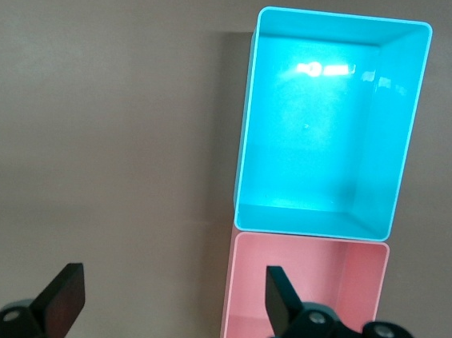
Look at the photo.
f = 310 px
1. If the gripper is at the image centre, which way, left or right, must it move in the image to get away from the pink bin @ (335, 273)? Format: JSON
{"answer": "left"}
2. Was the camera aimed too far left to have the pink bin @ (335, 273) centred? Format: JSON
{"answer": "yes"}
3. Relative to the blue bin @ (335, 78), is the camera's pointing error a leftward one? Format: JSON
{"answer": "yes"}
